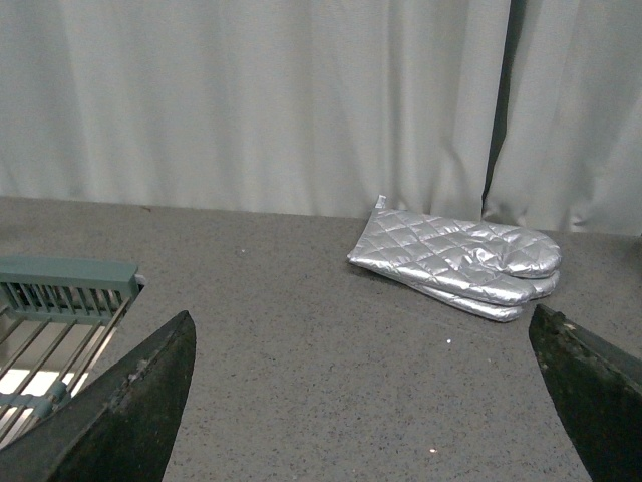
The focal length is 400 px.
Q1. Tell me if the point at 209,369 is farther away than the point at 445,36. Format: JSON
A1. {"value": false}

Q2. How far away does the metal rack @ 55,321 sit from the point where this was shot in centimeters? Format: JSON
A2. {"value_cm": 51.8}

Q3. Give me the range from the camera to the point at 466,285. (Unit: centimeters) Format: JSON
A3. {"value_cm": 47.1}

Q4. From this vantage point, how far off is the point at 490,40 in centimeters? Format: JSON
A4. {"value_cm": 49.2}

